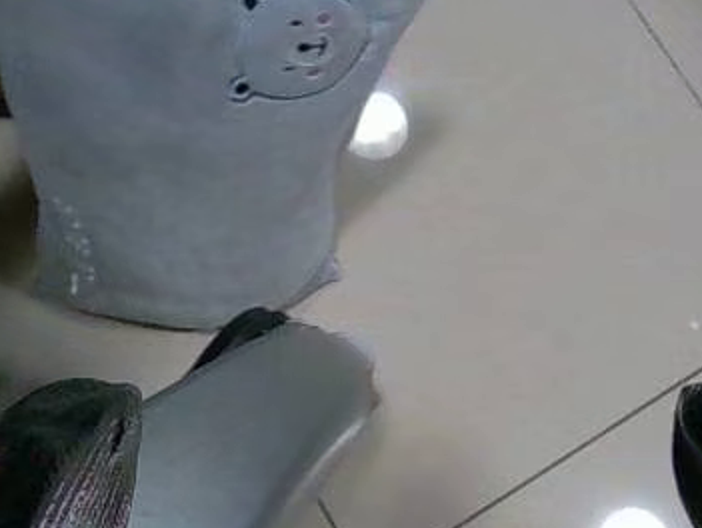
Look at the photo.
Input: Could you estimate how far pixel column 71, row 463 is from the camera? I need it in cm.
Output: 7.6 centimetres from the camera.
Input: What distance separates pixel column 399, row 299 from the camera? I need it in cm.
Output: About 75.5 centimetres.
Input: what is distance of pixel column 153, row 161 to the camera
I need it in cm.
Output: Maybe 51.5 centimetres.
